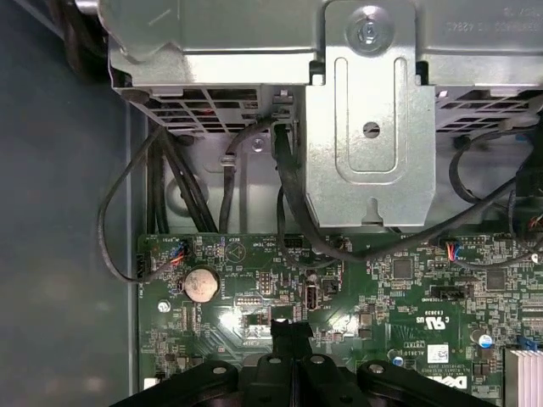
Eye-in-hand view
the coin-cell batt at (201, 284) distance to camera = 8 inches
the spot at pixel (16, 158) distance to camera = 4 inches
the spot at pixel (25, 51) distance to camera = 5 inches
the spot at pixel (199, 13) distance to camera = 5 inches
